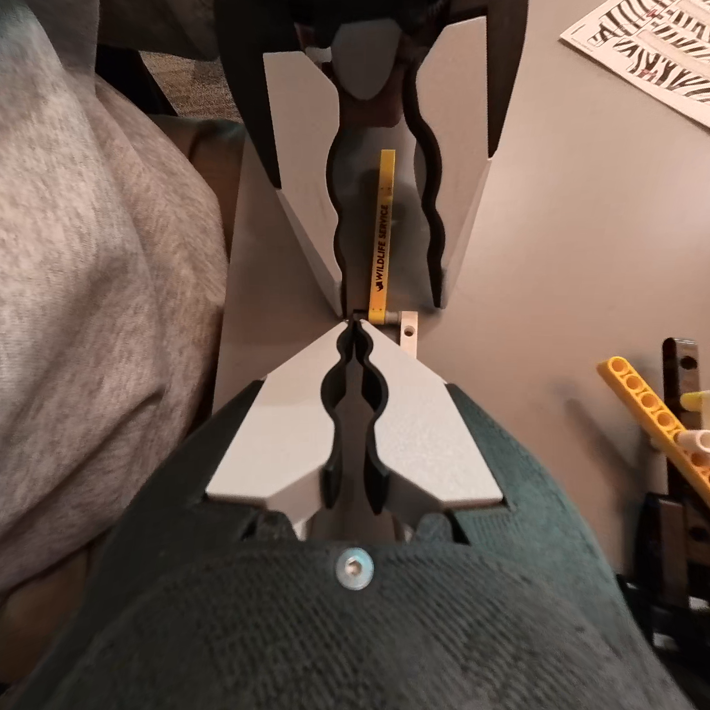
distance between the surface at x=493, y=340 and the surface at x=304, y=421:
11.2 cm
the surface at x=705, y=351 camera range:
14.4 cm
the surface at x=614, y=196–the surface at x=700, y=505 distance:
14.9 cm
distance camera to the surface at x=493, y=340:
15.5 cm
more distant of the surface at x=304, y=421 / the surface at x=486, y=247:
The surface at x=486, y=247
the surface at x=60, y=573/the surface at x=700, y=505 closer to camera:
The surface at x=700, y=505
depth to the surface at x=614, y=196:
16.6 cm
